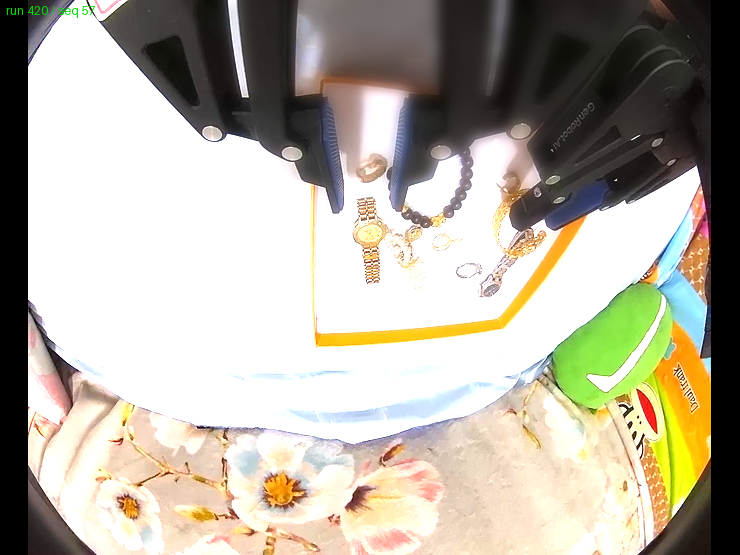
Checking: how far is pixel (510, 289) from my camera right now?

25.6 centimetres

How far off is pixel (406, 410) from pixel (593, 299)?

37.9 centimetres

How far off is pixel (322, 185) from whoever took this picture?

9.8 centimetres

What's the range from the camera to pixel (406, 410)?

35.9 centimetres

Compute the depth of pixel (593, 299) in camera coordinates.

34.2 centimetres

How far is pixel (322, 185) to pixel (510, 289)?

23.9 centimetres

